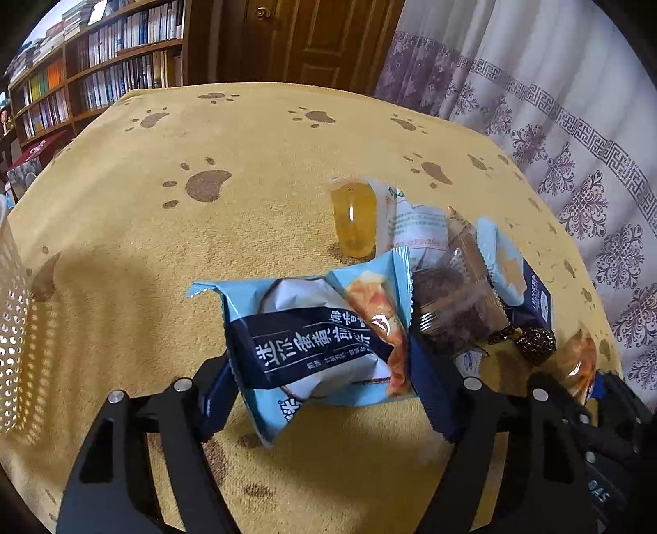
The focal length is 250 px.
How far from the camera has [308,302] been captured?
9.5cm

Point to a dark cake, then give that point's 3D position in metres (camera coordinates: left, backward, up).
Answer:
[452,304], at (-0.069, -0.125, -0.019)

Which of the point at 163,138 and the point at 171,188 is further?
the point at 163,138

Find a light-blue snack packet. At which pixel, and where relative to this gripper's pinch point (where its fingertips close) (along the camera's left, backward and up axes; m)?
(316,341), offset (0.003, 0.040, 0.008)

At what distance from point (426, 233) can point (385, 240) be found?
0.03m

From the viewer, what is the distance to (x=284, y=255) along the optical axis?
160 millimetres

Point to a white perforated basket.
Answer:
(14, 329)

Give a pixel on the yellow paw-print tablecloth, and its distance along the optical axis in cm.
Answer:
[205, 136], 22.3 cm

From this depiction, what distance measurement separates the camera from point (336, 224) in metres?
0.17

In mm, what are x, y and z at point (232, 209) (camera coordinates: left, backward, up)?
(69, -174, 44)

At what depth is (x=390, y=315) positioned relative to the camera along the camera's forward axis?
0.10 m

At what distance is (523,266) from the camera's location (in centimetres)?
16.3

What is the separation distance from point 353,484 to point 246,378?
80 mm

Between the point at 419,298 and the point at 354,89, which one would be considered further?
the point at 354,89

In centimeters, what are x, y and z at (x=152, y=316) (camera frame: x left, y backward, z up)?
(10.0, -11.8, -2.7)

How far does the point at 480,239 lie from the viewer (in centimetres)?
16.1

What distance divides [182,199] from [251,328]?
0.467ft

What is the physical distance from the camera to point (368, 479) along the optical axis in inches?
3.67

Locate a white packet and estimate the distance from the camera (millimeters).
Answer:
(415,226), 149 millimeters

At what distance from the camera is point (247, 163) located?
208mm

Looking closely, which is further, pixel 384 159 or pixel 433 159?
pixel 433 159

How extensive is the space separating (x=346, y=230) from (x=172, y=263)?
11.5 cm

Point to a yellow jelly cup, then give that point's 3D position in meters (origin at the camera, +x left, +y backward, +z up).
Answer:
(355,220), at (-0.019, -0.157, 0.031)
